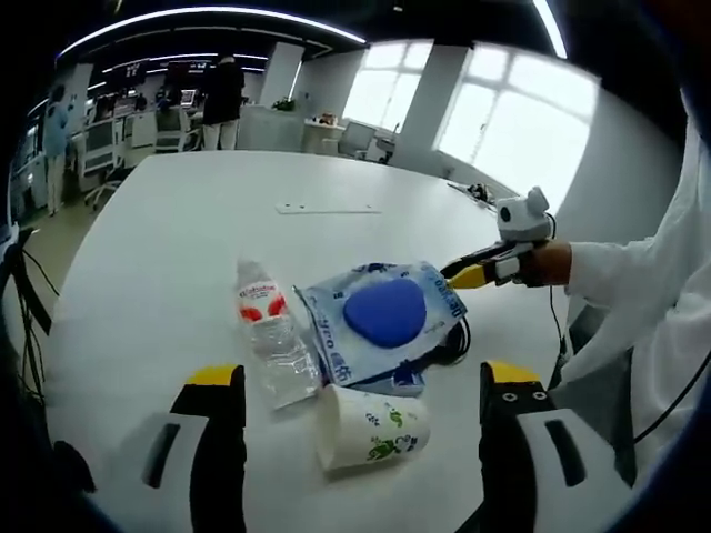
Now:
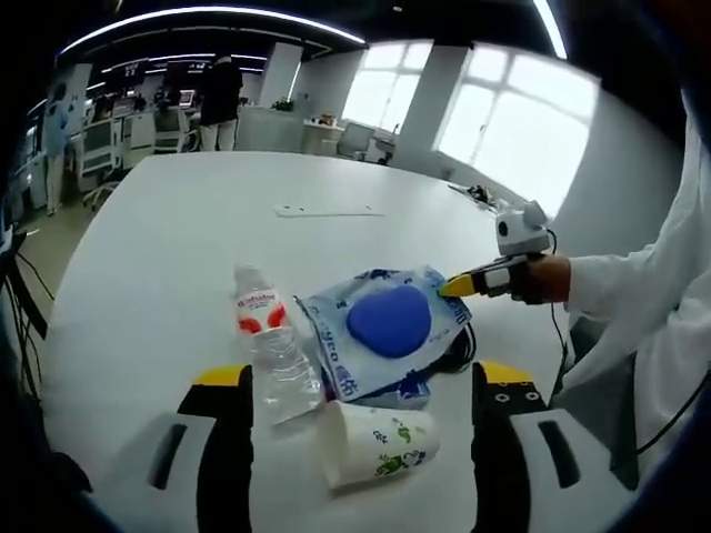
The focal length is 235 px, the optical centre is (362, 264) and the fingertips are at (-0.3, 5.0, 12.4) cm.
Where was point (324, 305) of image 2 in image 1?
[321, 296]
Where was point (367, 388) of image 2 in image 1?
[361, 374]
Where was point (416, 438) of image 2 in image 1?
[407, 422]
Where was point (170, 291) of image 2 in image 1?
[173, 284]
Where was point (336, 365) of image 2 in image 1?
[331, 352]
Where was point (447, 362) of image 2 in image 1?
[441, 354]
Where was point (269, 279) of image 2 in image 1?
[269, 272]
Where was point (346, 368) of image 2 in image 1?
[341, 354]
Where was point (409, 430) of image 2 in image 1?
[401, 414]
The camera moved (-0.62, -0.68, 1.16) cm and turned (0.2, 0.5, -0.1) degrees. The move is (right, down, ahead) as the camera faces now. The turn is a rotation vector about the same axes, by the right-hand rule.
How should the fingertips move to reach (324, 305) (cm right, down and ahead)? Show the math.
Match in image 1: (321, 296)
Lens distortion: small
Corrected for the turn = (321, 296) rotated by (-0.2, -0.5, 0.1) degrees = (319, 297)
Shift in y = 297 − 305 = -8 px, too small to triangulate
Estimated depth ≈ 22.0 cm
Right of the camera ≈ -3.7 cm
Down from the camera ≈ 3.9 cm
From the fingertips = (right, down, depth) − fingertips = (-3.7, 3.9, 22.0) − (-0.3, 5.0, 12.4) = (-3.4, -1.1, 9.6) cm
Would the fingertips close on that exact spot? no
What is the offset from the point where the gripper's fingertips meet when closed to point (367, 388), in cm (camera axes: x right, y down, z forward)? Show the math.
Match in image 1: (361, 374)
Lens distortion: too large to triangulate
Estimated depth ≈ 18.5 cm
Right of the camera ≈ 0.4 cm
Down from the camera ≈ 10.8 cm
From the fingertips = (right, down, depth) − fingertips = (0.4, 10.8, 18.5) − (-0.3, 5.0, 12.4) = (0.7, 5.8, 6.1) cm
Would the fingertips close on that exact spot? no
